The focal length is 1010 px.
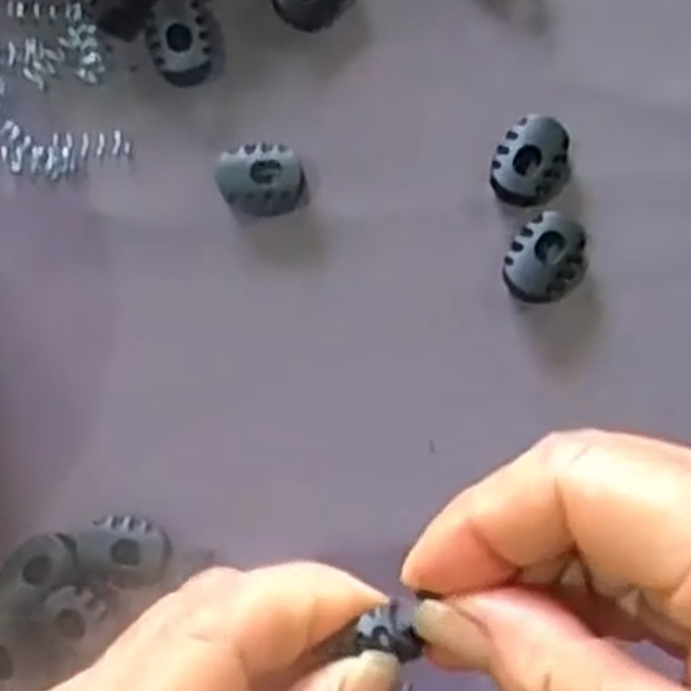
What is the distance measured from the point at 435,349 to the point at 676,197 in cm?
7.1

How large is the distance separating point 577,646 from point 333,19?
0.17 m

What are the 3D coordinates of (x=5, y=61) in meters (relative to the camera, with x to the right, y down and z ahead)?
(-0.091, -0.076, 0.271)

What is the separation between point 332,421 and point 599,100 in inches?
4.19

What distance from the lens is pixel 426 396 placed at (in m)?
0.26

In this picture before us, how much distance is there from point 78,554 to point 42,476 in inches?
0.95

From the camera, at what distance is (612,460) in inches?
6.66

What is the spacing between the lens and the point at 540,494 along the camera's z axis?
0.568 feet

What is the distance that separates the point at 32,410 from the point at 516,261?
0.423ft

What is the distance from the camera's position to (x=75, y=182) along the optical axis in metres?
0.27

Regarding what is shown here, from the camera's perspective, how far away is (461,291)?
0.853 ft

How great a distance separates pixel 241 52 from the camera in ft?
0.89

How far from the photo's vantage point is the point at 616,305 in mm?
255

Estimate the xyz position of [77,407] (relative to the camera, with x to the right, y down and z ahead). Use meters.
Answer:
(-0.069, 0.016, 0.261)

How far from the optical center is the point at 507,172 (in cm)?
25.4

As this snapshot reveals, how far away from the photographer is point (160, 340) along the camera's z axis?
0.863 feet

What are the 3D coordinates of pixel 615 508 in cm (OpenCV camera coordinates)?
(4.4, 2.7, 16.4)

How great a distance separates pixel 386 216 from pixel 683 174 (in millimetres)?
75
